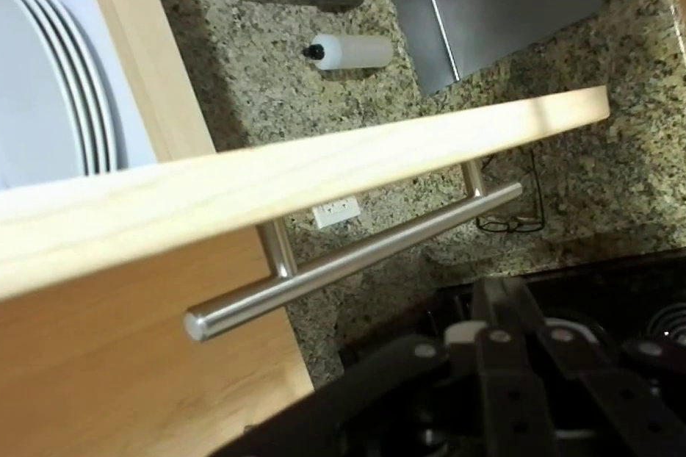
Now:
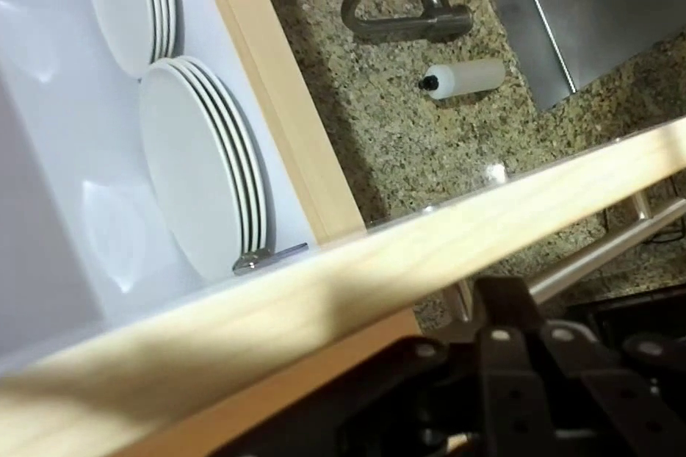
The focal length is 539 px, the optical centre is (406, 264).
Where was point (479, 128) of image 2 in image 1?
[364, 105]
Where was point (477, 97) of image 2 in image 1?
[364, 73]
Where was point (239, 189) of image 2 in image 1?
[85, 133]
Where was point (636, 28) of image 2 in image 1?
[517, 27]
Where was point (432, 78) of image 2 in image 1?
[318, 48]
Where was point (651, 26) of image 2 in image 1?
[530, 27]
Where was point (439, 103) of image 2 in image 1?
[325, 74]
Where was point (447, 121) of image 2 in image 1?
[332, 94]
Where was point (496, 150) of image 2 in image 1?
hidden
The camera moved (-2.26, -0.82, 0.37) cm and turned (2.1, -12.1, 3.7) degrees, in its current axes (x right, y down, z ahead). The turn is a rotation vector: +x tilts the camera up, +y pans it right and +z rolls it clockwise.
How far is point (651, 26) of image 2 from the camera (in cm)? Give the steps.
Match in image 1: (530, 27)
Lens distortion: small
Corrected for the turn = (530, 27) rotated by (-2.1, 12.1, -3.7) degrees = (638, 23)
Parallax in x = 638 - 651 = -13 px
Pixels from centre = 638 - 406 = 232 px
Depth = (focal length * move right - pixels from centre * move ahead) / parallax = (539 * (-2.26) - 232 * 0.37) / (-13) = (-1218.14 - 85.84) / (-13) = -1303.98 / (-13) = 100.3 cm
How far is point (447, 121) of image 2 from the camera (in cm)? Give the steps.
Match in image 1: (332, 94)
Lens distortion: small
Corrected for the turn = (332, 94) rotated by (-2.1, 12.1, -3.7) degrees = (436, 118)
Parallax in x = 436 - 447 = -11 px
Pixels from centre = 436 - 406 = 30 px
Depth = (focal length * move right - pixels from centre * move ahead) / parallax = (539 * (-2.26) - 30 * 0.37) / (-11) = (-1218.14 - 11.1) / (-11) = -1229.24 / (-11) = 111.7 cm
